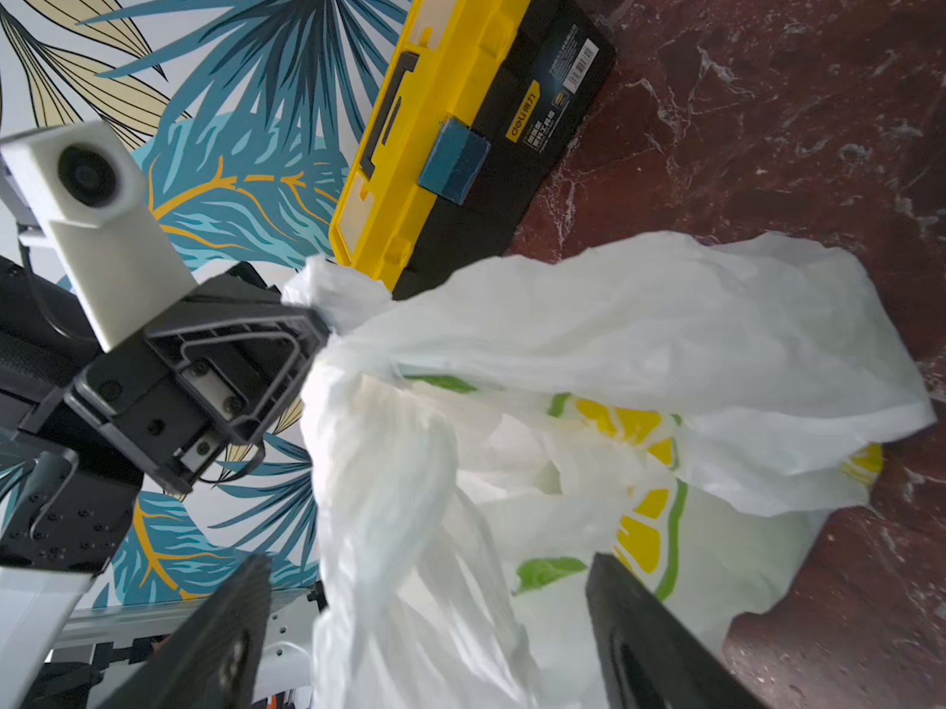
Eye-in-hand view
[request] how to center the jaws on the yellow toolbox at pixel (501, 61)? left or right, up or down, how much
(A) right 6.6 centimeters / down 14.1 centimeters
(B) left 6.6 centimeters / down 14.1 centimeters
(C) left 6.6 centimeters / up 14.1 centimeters
(D) right 6.6 centimeters / up 14.1 centimeters
[reply] D
[request] What forward distance along the gripper's axis separates the fingertips from the yellow toolbox?
(A) 23.8 centimeters
(B) 38.0 centimeters
(C) 96.9 centimeters
(D) 60.7 centimeters
[reply] B
